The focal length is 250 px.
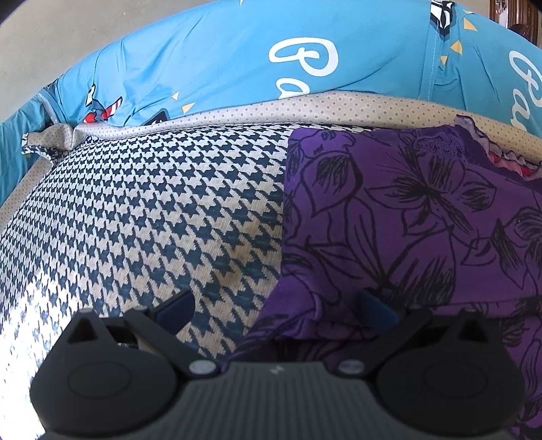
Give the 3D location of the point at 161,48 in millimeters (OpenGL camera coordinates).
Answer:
(-169, 270, -266)

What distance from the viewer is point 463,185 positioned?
0.507 ft

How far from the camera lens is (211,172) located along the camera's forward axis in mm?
237

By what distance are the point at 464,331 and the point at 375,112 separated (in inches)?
9.60

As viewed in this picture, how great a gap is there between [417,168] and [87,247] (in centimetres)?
30.9

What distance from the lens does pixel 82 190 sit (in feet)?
0.865

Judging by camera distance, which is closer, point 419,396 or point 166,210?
point 419,396

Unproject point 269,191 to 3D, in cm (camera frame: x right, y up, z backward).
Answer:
(-0.6, 3.5, -21.0)

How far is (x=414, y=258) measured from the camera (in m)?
0.135

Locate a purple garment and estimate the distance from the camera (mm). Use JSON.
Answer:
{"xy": [406, 210], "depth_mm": 155}

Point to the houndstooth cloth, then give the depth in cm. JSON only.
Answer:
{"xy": [152, 210], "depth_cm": 22.0}

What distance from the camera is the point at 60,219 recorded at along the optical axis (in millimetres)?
238

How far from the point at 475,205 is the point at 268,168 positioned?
18.4cm

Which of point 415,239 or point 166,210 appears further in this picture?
point 166,210

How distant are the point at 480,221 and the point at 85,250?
13.93 inches

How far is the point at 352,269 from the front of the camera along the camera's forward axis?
13.9cm

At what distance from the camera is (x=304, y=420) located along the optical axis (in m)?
0.043

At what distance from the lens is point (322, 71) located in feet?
0.789
